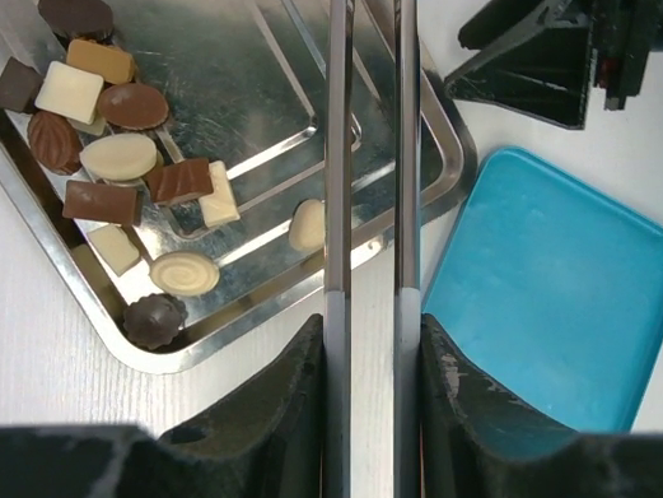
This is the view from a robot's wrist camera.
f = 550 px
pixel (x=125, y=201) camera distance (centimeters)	31.4
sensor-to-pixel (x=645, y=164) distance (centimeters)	39.9
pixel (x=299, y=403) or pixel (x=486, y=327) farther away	pixel (x=486, y=327)
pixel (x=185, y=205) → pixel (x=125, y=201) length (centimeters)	3.5
